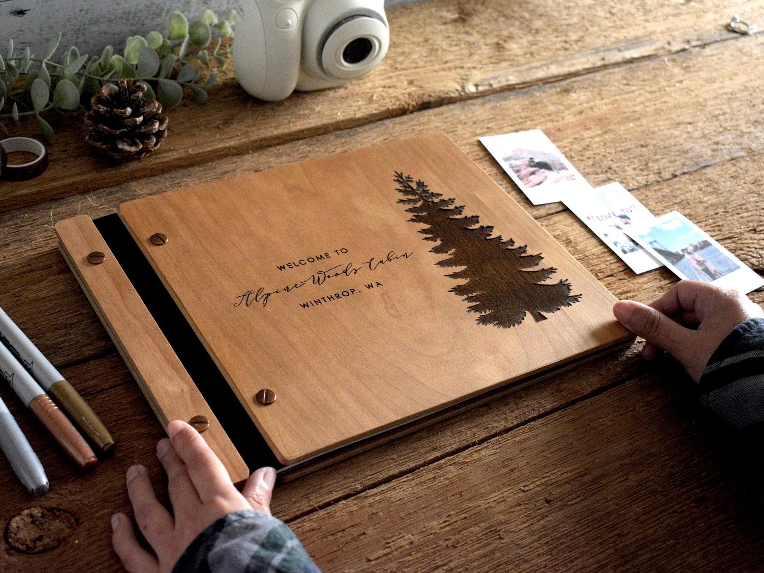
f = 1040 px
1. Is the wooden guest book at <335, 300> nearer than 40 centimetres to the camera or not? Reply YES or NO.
NO
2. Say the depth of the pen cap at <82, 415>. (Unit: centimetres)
It's 49.7 centimetres away.
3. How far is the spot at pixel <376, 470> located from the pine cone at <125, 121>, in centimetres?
About 28.7 centimetres, straight-line.
